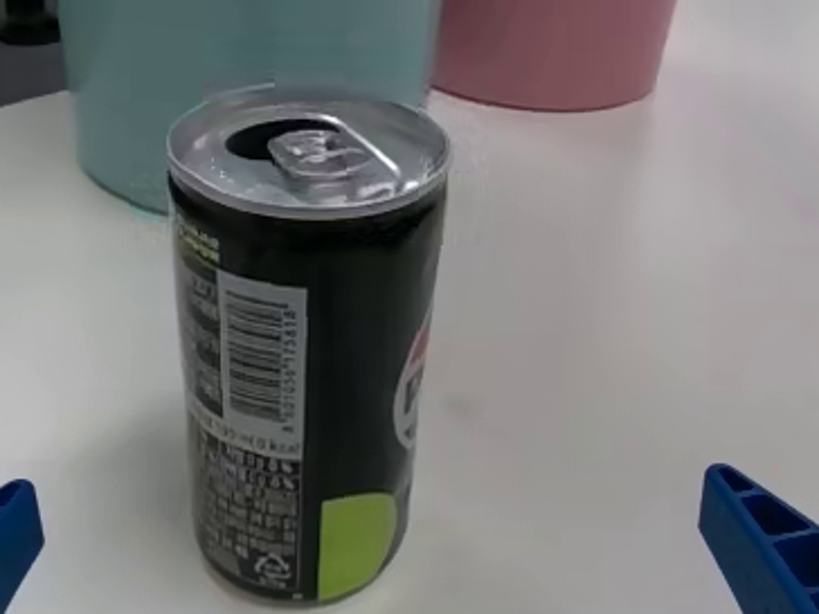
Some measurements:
How much is the width of the can @ [304, 262]? Answer in a sentence.
=> A gripper closing on the can @ [304, 262] needs an opening of about 0.047 m.
how big is the can @ [304, 262] lengthwise
Answer in a sentence.
=> The true length of the can @ [304, 262], not its pixel size, is 0.111 m.
What's the depth of the can @ [304, 262] in this frame? Answer in a sentence.
=> In camera coordinates, the can @ [304, 262] has a depth of 0.147 m.
